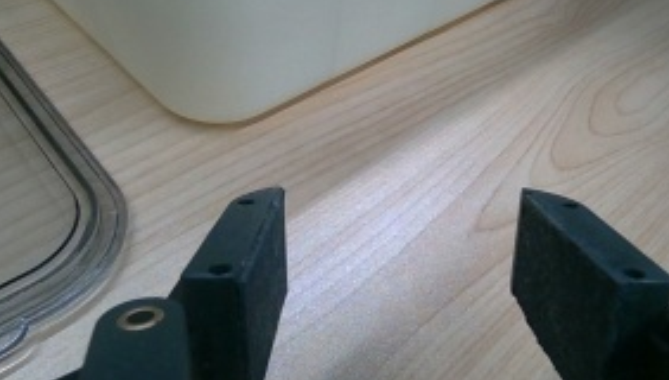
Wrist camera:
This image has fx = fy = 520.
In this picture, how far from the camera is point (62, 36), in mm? around 206 millimeters
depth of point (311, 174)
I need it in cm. around 16.9 centimeters
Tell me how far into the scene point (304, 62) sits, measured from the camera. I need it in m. around 0.178 meters
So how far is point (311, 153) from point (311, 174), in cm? around 1.0 centimeters
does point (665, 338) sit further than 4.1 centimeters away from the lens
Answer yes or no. yes
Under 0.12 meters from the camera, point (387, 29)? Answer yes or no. no
